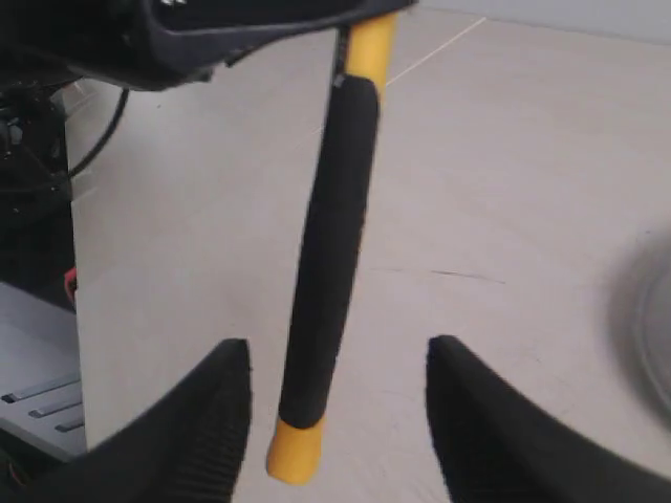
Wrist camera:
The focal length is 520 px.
Looking at the point at (622, 118) and the point at (210, 257), what sits nearer the lens is the point at (622, 118).
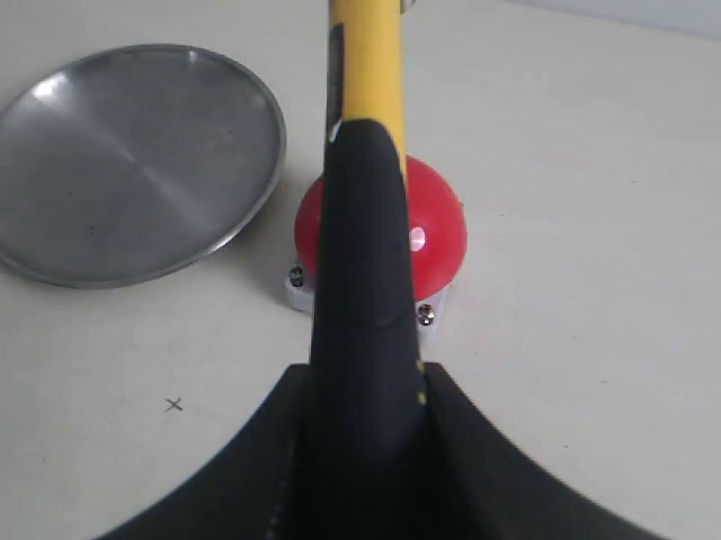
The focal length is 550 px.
Looking at the point at (195, 323) and the point at (686, 35), what sits nearer the lens is the point at (195, 323).
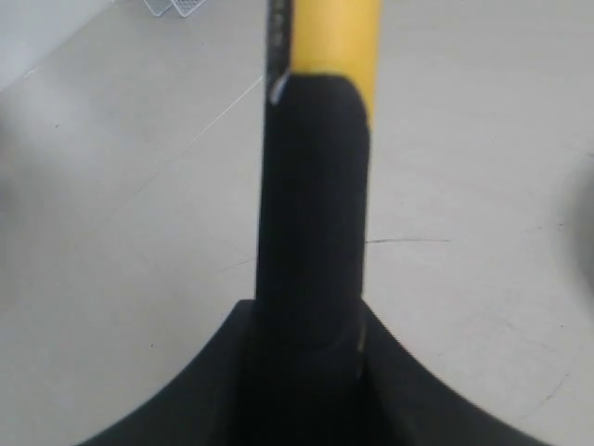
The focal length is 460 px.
Looking at the point at (393, 357) and the point at (147, 51), what sits nearer the lens is the point at (393, 357).
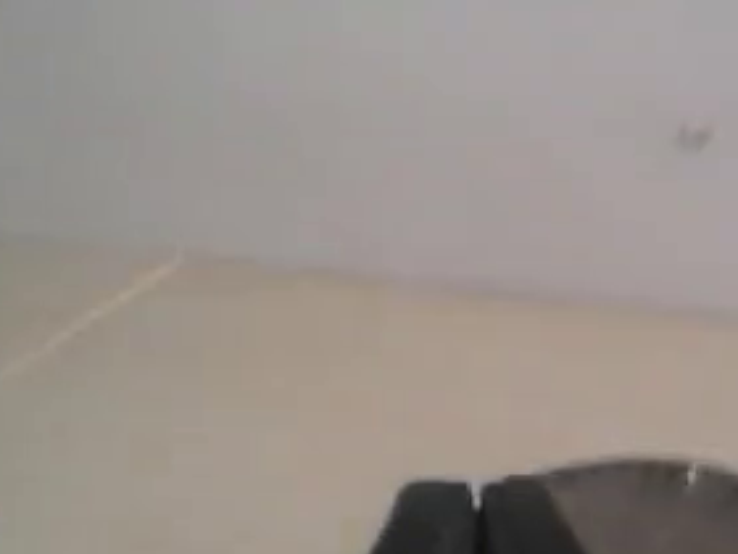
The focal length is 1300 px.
Looking at the point at (636, 344) and the point at (251, 362), what sits nearer the lens is the point at (636, 344).
